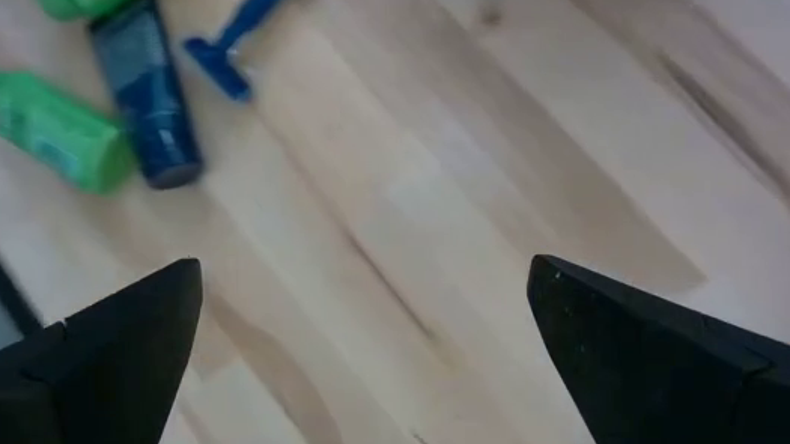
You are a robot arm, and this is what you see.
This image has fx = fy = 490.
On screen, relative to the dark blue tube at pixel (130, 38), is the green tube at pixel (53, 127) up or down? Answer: Down
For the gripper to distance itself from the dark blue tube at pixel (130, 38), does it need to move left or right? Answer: Right
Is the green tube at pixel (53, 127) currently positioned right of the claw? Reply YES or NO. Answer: NO
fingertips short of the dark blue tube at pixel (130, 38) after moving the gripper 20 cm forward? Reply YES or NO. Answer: NO
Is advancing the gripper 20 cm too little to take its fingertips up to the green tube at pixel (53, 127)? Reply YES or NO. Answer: NO
